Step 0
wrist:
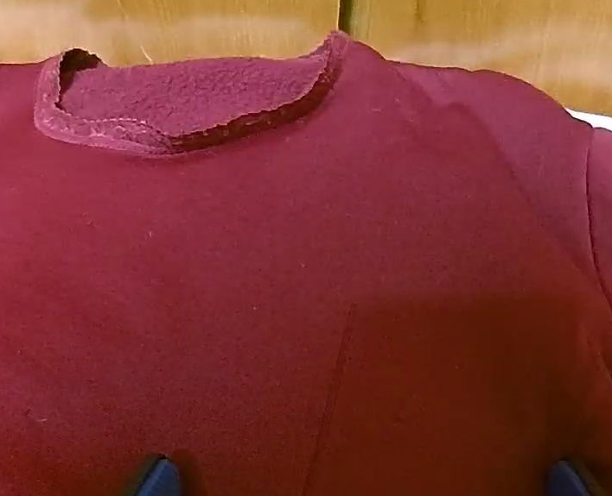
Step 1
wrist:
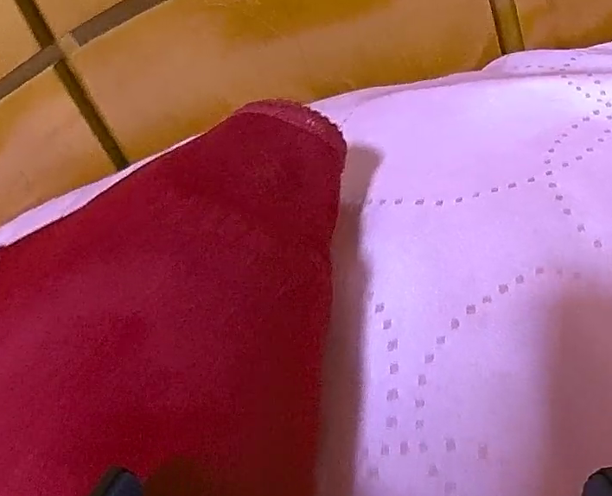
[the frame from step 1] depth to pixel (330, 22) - 0.393 m.
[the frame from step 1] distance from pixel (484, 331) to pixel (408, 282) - 0.039 m.
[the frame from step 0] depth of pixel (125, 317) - 0.146 m.
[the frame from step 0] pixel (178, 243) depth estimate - 0.165 m.
